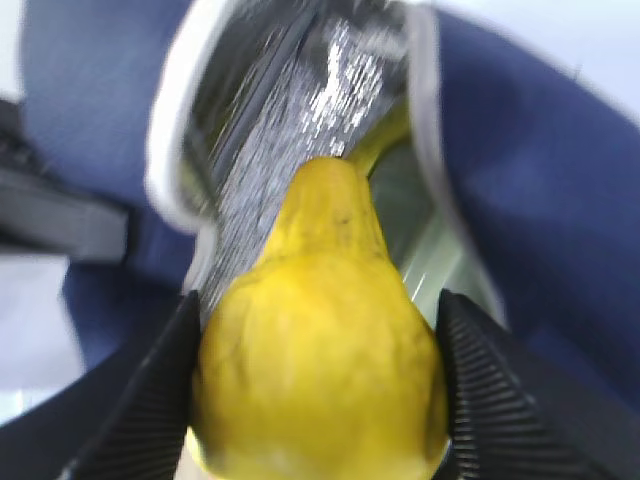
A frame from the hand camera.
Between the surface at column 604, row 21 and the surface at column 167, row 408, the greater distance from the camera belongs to the surface at column 604, row 21.
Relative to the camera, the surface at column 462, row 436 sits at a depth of 10.1 centimeters.
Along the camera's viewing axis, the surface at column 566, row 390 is 7.7 centimeters out.
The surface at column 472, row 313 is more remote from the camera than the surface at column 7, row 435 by 3.8 centimeters.
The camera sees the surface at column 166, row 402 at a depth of 9.3 centimeters.
